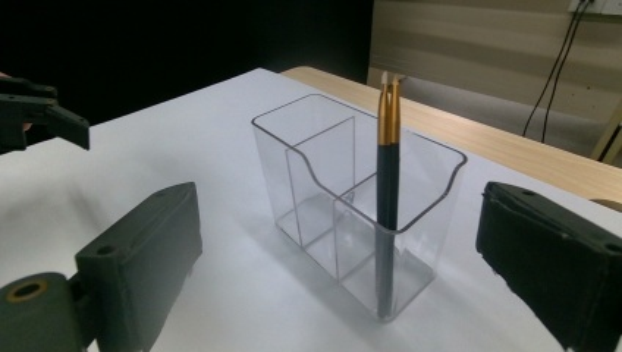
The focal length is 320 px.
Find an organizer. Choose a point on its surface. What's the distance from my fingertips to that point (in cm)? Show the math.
Where the fingertips would meet: pixel (335, 193), depth ≈ 11.2 cm
Organizer: pixel (294, 132), depth ≈ 24.5 cm
Ahead = object depth - fingertip depth = 24.5 - 11.2 = 13.3 cm
Right of the fingertips ≈ -2.1 cm
Down from the fingertips ≈ -3.9 cm
Distance = sqrt(ahead^2 + right^2 + down^2) = sqrt(13.3^2 + (-2.1)^2 + (-3.9)^2) = 14.0 cm
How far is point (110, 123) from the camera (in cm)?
47.3
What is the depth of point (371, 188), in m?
0.194
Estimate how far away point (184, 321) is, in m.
0.213
